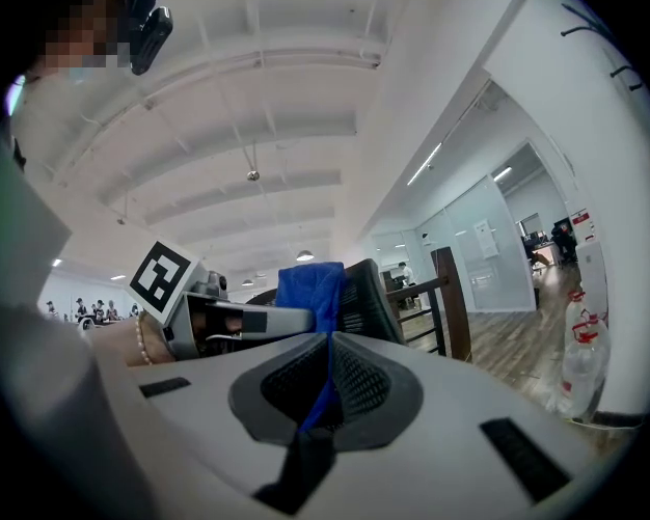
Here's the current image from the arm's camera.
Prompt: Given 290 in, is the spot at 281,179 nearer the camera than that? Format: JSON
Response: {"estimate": true}

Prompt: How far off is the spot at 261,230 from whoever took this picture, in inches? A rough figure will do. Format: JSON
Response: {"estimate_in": 191}

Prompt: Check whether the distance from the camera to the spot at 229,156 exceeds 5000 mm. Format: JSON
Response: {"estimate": false}

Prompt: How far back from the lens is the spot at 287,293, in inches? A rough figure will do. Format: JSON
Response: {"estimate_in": 8}

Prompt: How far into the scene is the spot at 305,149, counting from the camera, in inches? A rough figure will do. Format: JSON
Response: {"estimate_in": 104}

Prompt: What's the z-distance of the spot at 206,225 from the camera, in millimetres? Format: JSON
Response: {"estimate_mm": 3987}

